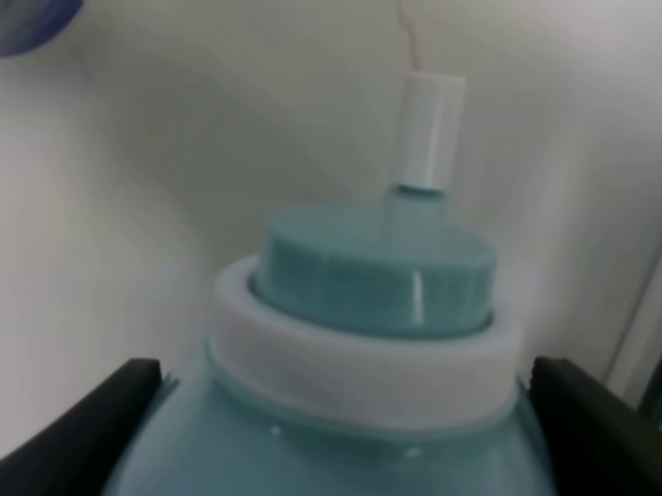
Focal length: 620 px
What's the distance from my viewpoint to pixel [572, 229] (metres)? ~0.18 metres
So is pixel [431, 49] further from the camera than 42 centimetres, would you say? No
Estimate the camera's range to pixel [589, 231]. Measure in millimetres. ~183 millimetres
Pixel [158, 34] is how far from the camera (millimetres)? ~183 millimetres
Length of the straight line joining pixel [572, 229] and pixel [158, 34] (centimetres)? ~13 centimetres
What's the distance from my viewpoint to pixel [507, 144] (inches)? ~7 inches
